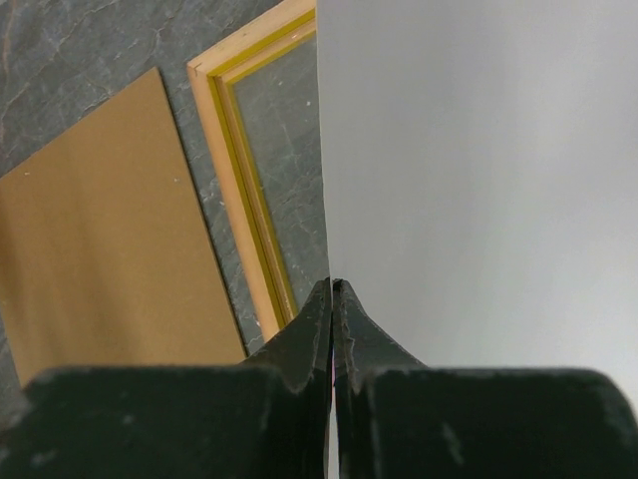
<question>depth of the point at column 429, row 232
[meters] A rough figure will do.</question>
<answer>0.24</answer>
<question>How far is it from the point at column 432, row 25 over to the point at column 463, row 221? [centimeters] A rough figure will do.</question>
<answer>11</answer>
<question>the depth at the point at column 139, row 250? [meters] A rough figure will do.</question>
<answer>0.36</answer>
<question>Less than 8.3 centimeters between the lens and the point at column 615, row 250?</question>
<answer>no</answer>
